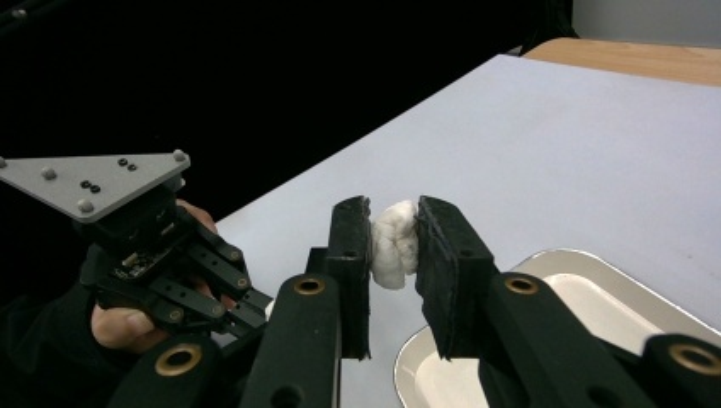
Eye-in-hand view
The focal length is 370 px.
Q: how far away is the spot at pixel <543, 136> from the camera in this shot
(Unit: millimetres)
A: Depth: 370 mm.
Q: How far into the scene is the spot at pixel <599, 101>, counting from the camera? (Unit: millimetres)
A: 376 mm.
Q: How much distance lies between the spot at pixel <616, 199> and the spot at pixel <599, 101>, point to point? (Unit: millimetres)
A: roughly 152 mm
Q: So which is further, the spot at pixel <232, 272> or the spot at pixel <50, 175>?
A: The spot at pixel <232, 272>.
